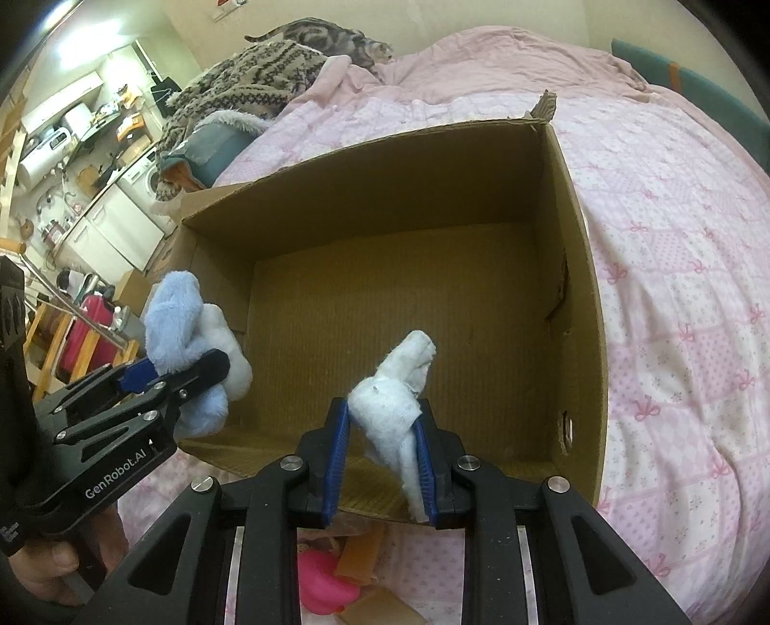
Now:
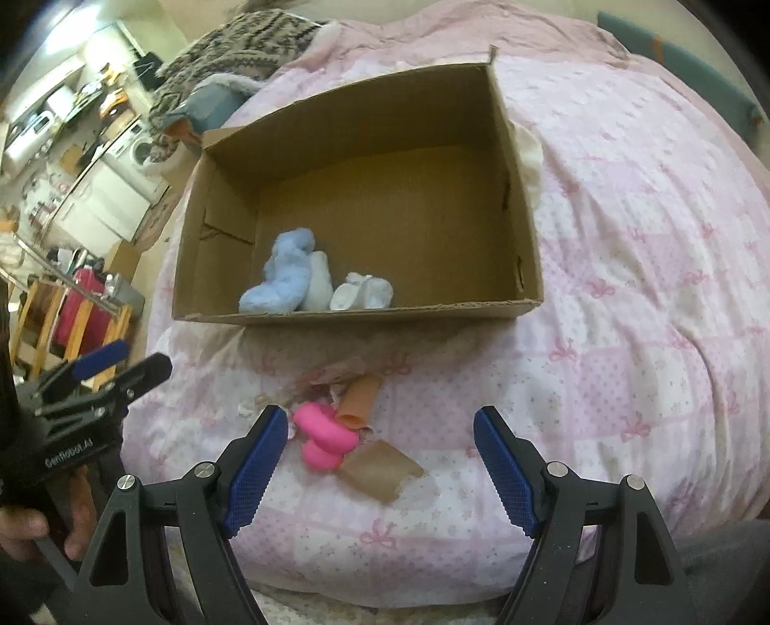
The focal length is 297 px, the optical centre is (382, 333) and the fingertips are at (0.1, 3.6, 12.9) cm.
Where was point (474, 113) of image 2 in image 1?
[522, 185]
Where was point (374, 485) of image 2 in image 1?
out of view
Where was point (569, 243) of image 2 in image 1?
[615, 351]
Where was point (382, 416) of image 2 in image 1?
[387, 564]
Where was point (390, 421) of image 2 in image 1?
[394, 569]
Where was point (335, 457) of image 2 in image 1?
[333, 608]
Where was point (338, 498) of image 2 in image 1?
out of view
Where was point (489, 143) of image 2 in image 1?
[533, 224]
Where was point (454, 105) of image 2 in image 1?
[498, 174]
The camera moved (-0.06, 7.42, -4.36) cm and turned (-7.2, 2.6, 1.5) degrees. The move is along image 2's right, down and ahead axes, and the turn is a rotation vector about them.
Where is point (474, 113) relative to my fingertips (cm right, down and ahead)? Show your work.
Same point in image 1: (522, 185)
Lens distortion: too large to triangulate
Estimated depth ≈ 19.5 cm
Right of the camera ≈ 8.0 cm
Down from the camera ≈ -19.1 cm
From the fingertips = (right, down, depth) - fingertips = (8.0, -19.1, 19.5) - (0.1, 3.6, 12.9) = (7.9, -22.7, 6.6) cm
Is that point where the fingertips would close? no
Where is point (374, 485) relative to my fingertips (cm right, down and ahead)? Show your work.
Same point in image 1: out of view, so can't triangulate
Estimated depth ≈ 18.2 cm
Right of the camera ≈ -0.6 cm
Down from the camera ≈ 10.2 cm
From the fingertips = (right, down, depth) - fingertips = (-0.6, 10.2, 18.2) - (0.1, 3.6, 12.9) = (-0.7, 6.6, 5.3) cm
Is that point where the fingertips would close? no
